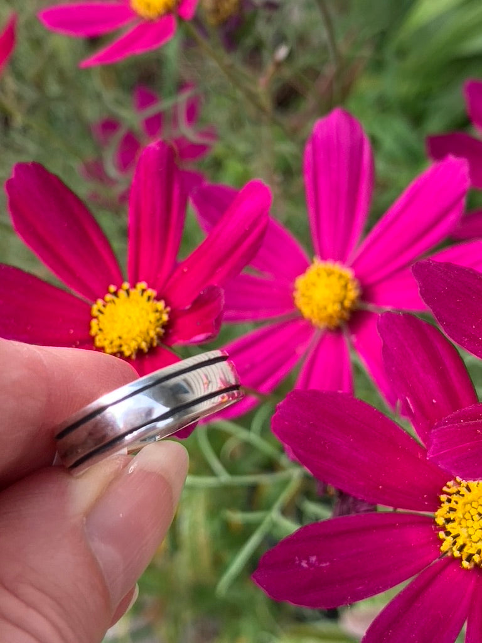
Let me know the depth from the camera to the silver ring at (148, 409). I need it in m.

roughly 0.117 m

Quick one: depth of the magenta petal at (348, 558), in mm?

roughly 133 mm

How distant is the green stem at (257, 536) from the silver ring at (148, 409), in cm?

roughly 7.0 cm

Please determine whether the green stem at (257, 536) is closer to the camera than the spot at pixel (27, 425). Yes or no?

no

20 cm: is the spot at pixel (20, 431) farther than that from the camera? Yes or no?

no

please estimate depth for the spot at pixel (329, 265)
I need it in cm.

roughly 18.0 cm

